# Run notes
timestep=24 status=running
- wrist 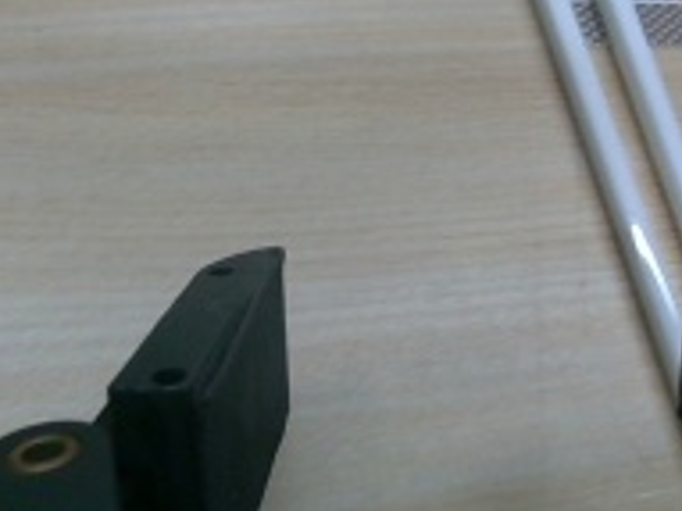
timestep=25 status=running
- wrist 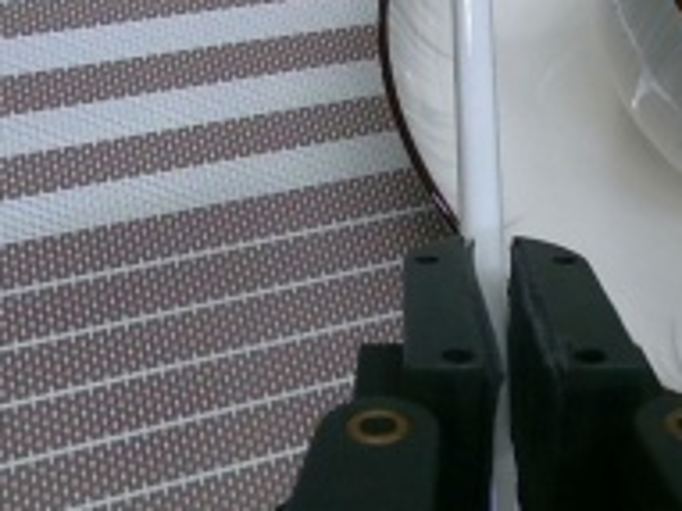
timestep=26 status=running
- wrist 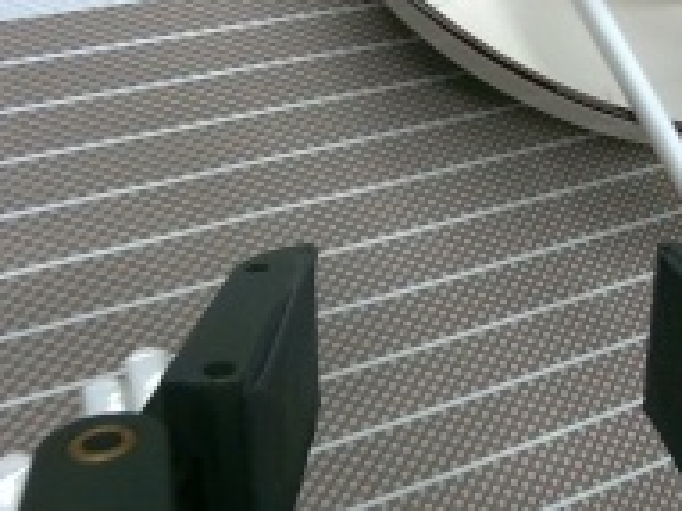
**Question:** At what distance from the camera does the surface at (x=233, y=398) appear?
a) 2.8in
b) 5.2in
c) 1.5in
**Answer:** a

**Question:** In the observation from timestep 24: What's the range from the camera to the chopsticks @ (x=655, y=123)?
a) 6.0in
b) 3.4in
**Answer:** a

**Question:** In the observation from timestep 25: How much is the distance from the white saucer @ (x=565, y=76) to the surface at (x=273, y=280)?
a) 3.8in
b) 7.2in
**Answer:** a

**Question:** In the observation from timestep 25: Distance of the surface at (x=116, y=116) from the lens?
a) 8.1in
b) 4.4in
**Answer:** a

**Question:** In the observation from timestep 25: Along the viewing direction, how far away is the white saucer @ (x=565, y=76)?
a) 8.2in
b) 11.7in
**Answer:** a

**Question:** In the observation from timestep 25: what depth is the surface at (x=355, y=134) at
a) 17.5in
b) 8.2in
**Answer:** b

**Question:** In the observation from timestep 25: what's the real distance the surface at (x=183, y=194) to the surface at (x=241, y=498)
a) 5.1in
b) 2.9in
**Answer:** b

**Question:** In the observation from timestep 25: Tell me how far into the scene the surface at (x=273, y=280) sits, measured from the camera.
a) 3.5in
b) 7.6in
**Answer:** b

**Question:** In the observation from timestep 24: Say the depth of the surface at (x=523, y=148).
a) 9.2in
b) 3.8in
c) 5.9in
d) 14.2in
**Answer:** c

